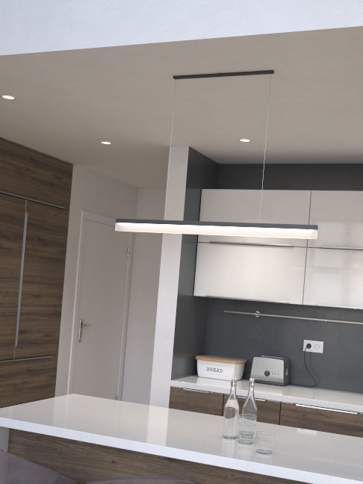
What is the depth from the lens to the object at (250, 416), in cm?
280.7
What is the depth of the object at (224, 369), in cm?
499.5
